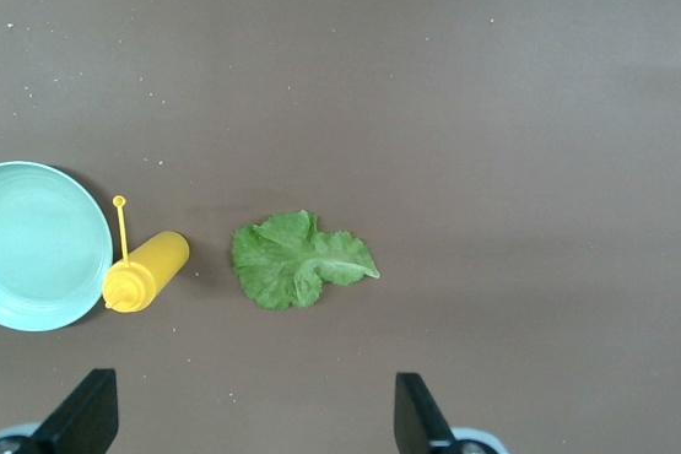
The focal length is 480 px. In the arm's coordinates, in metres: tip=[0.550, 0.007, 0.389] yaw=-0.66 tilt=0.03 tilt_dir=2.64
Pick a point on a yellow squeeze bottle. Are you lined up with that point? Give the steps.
Yellow squeeze bottle: pixel (134, 281)
Spot straight below the gripper: (288, 224)
Error right in the picture ≈ -0.130 m
Error up in the picture ≈ -0.029 m
Picture right, in the arm's axes = (cos(yaw), sin(yaw)) = (cos(-0.66), sin(-0.66)) = (0.790, -0.613)
Picture up, in the arm's axes = (-sin(yaw), cos(yaw)) = (0.613, 0.790)
Move = error right × picture right + error up × picture up = -0.130 × (0.790, -0.613) + (-0.029) × (0.613, 0.790) = (-0.120, 0.057) m
Goal = tip + move = (0.550, 0.007) + (-0.120, 0.057) = (0.430, 0.064) m
Length of the move = √((-0.120)² + 0.057²) = 0.133 m
Lined up (within 0.02 m)? 0.133 ≥ 0.02, so no
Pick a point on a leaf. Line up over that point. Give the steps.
Leaf: pixel (286, 258)
Spot straight below the gripper: (288, 224)
Error right in the picture ≈ -0.003 m
Error up in the picture ≈ -0.042 m
Picture right, in the arm's axes = (cos(yaw), sin(yaw)) = (cos(-0.66), sin(-0.66)) = (0.790, -0.613)
Picture up, in the arm's axes = (-sin(yaw), cos(yaw)) = (0.613, 0.790)
Move = error right × picture right + error up × picture up = -0.003 × (0.790, -0.613) + (-0.042) × (0.613, 0.790) = (-0.028, -0.031) m
Goal = tip + move = (0.550, 0.007) + (-0.028, -0.031) = (0.522, -0.024) m
Length of the move = √((-0.028)² + (-0.031)²) = 0.042 m
Lined up already (within 0.02 m)? 0.042 ≥ 0.02, so no
